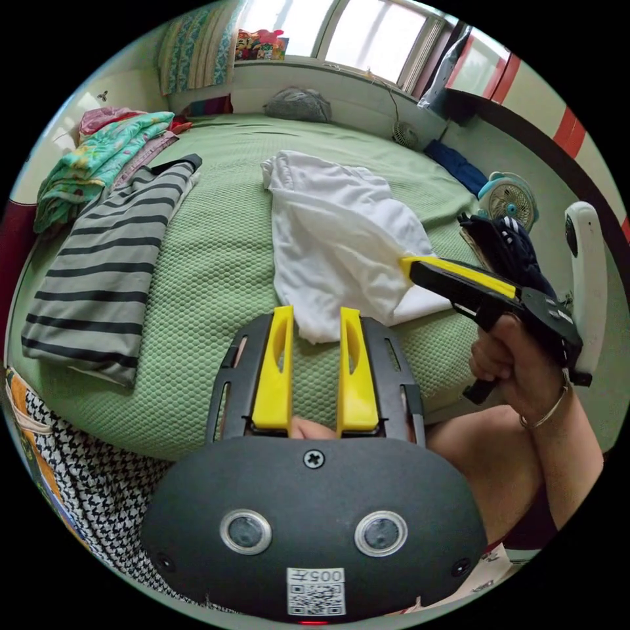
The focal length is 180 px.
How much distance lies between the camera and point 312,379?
0.199 meters

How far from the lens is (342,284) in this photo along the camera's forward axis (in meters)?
0.231

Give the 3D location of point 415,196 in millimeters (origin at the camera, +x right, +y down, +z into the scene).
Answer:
(294, -368, 435)

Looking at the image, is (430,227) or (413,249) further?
(430,227)

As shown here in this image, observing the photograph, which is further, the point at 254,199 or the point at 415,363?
the point at 254,199

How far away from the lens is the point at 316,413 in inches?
7.43

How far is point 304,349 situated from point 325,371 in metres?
0.034

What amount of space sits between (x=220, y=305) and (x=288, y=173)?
0.796 ft

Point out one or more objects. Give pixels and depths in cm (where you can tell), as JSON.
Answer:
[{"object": "green bed cover", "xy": [223, 262], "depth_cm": 21.5}, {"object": "white t-shirt", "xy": [328, 223]}, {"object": "houndstooth cloth", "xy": [79, 446]}]

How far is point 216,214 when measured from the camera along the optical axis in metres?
0.237

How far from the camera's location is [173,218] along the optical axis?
0.217 meters

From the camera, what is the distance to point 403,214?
0.318m

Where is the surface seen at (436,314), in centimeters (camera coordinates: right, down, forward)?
(18.9, -0.9, 25.8)

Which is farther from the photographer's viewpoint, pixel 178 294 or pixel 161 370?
pixel 178 294

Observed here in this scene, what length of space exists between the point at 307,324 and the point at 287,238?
0.393 feet

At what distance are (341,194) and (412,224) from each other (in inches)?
5.93

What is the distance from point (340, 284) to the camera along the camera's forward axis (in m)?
0.231

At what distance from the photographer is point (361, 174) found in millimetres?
363
